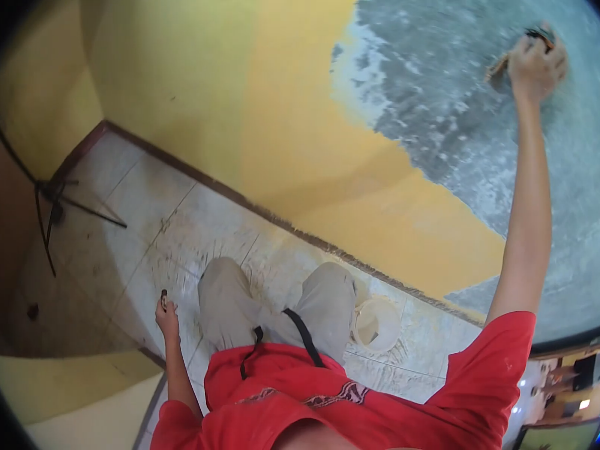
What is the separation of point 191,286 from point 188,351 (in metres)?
0.27

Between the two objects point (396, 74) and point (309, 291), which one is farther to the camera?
point (309, 291)

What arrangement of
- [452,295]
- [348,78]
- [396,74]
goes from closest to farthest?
[396,74] → [348,78] → [452,295]

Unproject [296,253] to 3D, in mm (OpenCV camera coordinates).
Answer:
(-14, 125, 1001)

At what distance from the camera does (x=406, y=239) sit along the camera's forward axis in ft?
2.40

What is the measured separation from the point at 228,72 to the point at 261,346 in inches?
27.94

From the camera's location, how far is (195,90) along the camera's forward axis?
565 millimetres

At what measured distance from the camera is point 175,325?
1.613 feet

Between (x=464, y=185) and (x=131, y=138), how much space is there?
1472mm

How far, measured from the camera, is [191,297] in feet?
2.68

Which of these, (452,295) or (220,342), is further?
(452,295)

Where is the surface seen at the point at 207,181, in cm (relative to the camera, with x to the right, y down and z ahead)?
(-41.7, -19.6, 96.5)

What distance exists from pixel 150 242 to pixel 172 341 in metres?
0.56

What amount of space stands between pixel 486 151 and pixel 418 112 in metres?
0.17

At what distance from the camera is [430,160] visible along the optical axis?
0.43 meters

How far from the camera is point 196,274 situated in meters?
0.86

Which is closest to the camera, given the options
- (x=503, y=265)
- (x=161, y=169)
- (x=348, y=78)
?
(x=503, y=265)

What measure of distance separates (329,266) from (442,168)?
423mm

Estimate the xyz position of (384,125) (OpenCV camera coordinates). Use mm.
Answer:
(175, -211, 431)

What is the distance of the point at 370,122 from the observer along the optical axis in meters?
0.44

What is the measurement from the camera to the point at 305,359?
0.50 metres

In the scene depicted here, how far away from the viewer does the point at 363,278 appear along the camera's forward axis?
1.03 meters

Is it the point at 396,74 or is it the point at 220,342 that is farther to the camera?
the point at 220,342
